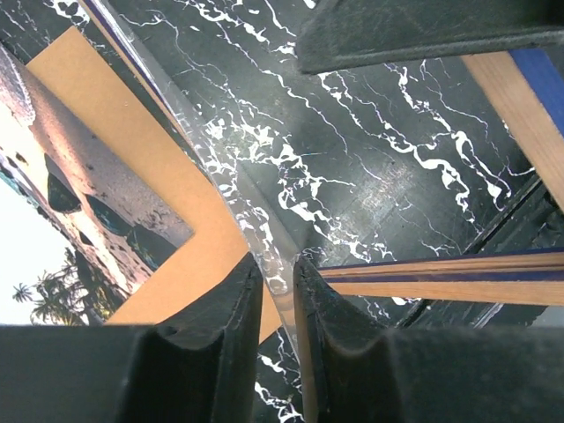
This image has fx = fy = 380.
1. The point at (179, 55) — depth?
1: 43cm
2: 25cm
1
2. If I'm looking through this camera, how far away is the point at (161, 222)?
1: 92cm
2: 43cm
2
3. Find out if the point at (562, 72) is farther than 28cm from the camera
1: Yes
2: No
1
